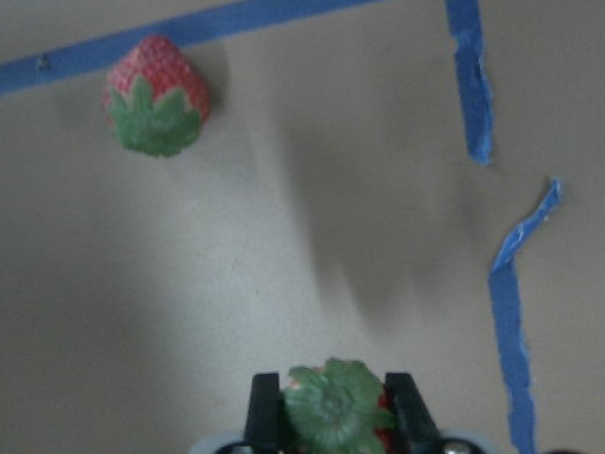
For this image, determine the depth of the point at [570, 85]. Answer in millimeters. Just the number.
172
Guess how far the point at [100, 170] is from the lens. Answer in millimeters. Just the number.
188
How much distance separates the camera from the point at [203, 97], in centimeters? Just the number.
16.4
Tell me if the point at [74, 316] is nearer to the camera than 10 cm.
nope
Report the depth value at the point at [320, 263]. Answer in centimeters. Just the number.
19.1
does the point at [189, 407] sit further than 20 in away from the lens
nope
